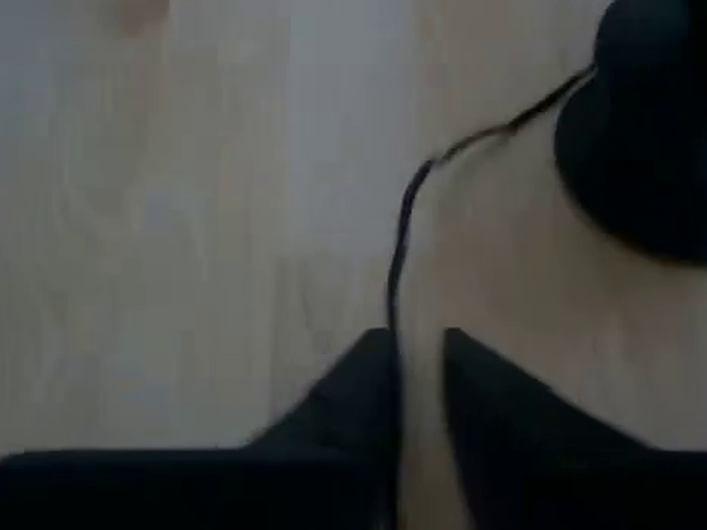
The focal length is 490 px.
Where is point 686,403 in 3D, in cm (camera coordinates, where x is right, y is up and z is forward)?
(7.7, -3.2, 11.0)

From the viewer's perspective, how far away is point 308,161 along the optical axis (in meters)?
0.150

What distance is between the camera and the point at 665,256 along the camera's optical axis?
125mm

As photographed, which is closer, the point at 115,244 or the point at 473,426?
the point at 473,426

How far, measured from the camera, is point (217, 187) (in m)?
0.149

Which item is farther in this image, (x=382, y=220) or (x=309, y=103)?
(x=309, y=103)

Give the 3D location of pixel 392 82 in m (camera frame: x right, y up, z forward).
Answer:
(0.013, 0.060, 0.161)

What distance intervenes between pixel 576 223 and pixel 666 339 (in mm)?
37

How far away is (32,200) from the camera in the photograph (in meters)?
0.153

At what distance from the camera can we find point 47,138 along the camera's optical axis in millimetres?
164

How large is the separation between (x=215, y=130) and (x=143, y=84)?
0.036 meters

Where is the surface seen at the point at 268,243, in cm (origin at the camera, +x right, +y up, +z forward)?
(-2.4, 0.6, 13.9)

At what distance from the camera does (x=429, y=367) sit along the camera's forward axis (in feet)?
0.391

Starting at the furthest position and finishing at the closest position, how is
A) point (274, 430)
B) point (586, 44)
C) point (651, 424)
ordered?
point (586, 44)
point (651, 424)
point (274, 430)

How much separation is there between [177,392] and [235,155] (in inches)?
2.87

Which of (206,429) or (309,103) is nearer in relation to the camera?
(206,429)

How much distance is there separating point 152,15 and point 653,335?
0.645ft

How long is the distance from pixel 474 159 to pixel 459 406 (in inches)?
3.26

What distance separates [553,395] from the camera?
72 mm

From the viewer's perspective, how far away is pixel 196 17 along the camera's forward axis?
0.597ft

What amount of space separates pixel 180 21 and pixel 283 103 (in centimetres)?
5.9

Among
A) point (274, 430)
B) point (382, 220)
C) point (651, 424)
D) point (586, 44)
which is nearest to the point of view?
point (274, 430)

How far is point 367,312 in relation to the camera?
128mm
